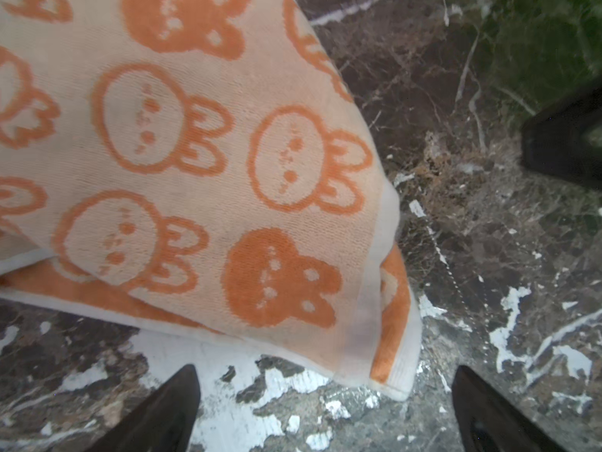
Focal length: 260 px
[INFO] EE-frame delta to the towel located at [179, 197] (m): 0.072 to the left, then 0.043 up, then 0.066 forward
